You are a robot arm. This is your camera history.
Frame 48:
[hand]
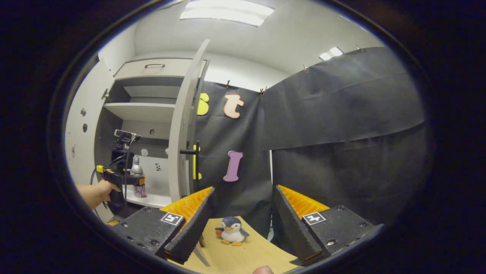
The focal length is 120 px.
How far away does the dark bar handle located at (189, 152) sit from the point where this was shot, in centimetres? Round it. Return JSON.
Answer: {"answer_cm": 20}
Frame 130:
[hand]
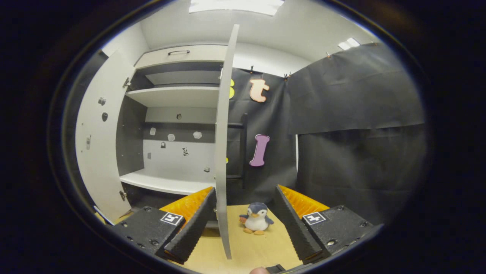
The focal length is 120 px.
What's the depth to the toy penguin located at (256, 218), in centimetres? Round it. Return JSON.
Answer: {"answer_cm": 52}
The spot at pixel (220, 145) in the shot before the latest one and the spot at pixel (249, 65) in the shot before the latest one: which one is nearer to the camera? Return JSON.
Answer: {"answer": "spot at pixel (220, 145) in the shot before the latest one"}
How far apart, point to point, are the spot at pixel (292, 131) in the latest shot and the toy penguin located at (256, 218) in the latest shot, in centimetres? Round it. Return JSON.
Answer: {"answer_cm": 87}
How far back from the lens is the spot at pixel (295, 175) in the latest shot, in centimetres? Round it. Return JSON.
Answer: {"answer_cm": 109}
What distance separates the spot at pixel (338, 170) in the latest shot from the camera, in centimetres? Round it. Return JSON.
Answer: {"answer_cm": 61}
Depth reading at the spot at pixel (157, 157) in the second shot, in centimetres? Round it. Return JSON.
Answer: {"answer_cm": 57}
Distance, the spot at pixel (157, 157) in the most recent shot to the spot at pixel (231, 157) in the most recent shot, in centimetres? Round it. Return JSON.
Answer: {"answer_cm": 60}
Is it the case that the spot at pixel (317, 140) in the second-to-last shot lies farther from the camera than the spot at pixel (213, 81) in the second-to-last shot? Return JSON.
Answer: {"answer": false}
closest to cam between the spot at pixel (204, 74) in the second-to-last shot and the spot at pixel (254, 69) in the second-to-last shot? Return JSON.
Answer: {"answer": "spot at pixel (204, 74) in the second-to-last shot"}
